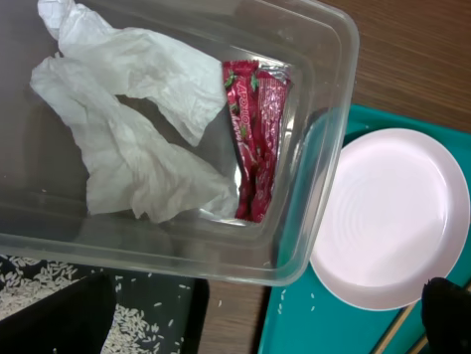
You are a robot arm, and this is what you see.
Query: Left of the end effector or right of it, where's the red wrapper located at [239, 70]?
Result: left
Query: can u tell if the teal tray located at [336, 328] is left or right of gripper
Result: right
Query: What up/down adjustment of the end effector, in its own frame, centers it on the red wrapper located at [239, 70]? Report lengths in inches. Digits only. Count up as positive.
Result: 1.3
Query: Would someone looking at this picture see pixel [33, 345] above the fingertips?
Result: no
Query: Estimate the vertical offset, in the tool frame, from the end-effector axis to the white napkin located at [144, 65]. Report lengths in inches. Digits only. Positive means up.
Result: 1.6
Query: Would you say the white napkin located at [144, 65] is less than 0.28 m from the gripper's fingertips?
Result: yes
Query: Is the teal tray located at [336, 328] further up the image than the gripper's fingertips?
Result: no
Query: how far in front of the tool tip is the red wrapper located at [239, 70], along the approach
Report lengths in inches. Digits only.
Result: 8.1
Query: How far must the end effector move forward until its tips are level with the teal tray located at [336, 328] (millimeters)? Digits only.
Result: 167
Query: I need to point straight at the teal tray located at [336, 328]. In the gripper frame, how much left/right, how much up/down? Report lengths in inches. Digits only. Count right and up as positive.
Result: (2.8, -8.9)
